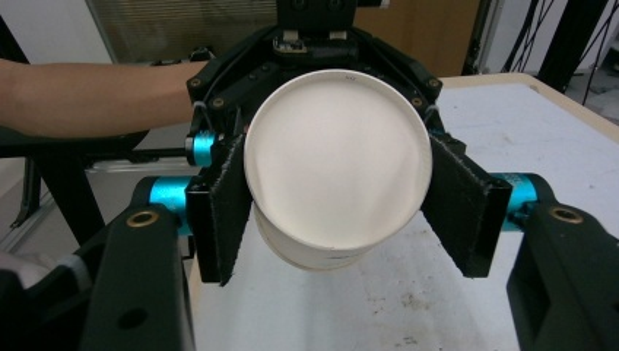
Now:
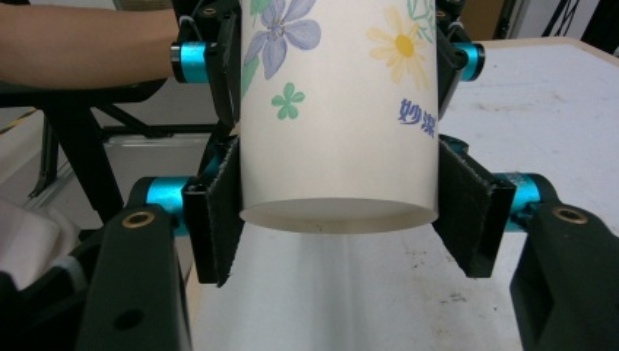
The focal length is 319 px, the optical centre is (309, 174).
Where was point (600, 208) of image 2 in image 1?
hidden
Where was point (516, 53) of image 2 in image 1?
[474, 93]
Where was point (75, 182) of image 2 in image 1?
[56, 210]
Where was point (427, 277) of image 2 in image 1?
[385, 322]
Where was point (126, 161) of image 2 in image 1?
[110, 187]
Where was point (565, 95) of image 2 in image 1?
[514, 137]
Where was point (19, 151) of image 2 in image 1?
[0, 179]
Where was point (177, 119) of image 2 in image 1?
[162, 142]
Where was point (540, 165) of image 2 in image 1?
hidden
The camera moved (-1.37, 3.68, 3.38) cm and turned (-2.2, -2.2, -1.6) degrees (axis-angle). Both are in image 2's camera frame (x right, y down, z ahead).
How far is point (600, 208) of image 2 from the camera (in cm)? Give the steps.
Same point in image 1: hidden, so can't triangulate
Depth ≈ 24.3 cm
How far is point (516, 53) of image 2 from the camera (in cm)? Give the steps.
Same point in image 1: (474, 93)
Lens distortion: small
Without the rotation = (474, 93) rotated by (2.2, 2.2, 1.6) degrees = (494, 83)
Disparity in y = 83 − 53 = 30 px
Pixels from centre = 83 − 174 = -91 px
Depth = (focal length × move down − pixels from centre × move ahead) ÷ disparity = (319 × 3.68 − (-91) × 3.38) ÷ 30 = (1173.92 − (-307.58)) ÷ 30 = 1481.5 ÷ 30 = 49.4 cm
